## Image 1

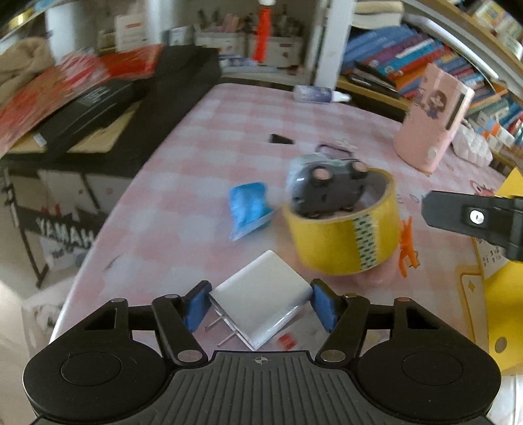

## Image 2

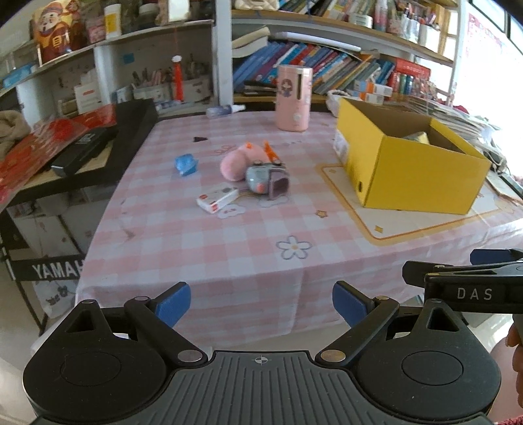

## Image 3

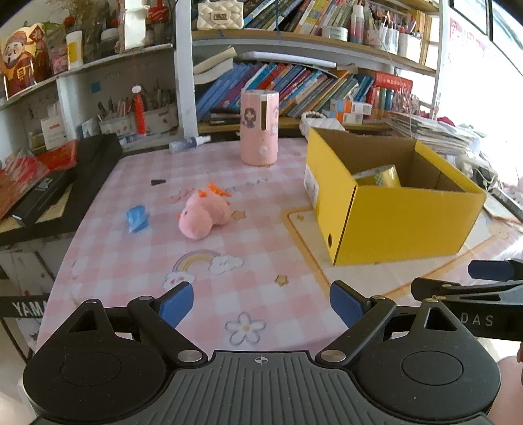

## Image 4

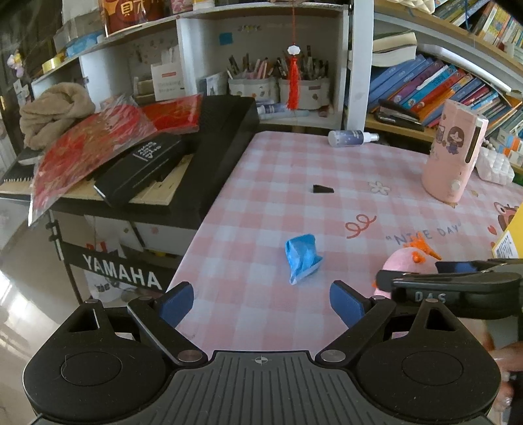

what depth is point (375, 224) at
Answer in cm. 29.9
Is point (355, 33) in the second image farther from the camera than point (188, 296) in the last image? yes
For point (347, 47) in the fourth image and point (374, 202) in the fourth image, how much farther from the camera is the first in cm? 6.3
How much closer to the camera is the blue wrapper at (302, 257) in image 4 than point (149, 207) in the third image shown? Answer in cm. 15.8
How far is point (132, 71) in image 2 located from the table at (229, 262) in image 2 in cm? 94.3
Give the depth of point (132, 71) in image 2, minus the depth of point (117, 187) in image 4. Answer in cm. 42.5
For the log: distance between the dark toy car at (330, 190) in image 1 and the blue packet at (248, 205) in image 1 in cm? 7.4
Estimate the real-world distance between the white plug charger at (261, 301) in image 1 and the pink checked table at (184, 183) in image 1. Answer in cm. 16.0
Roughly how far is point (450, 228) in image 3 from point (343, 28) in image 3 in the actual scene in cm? 65.1
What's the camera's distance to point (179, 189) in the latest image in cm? 34.3
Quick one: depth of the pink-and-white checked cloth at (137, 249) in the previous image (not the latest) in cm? 31.8
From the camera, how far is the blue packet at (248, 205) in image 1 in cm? 20.1
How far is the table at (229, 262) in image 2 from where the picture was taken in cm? 26.7
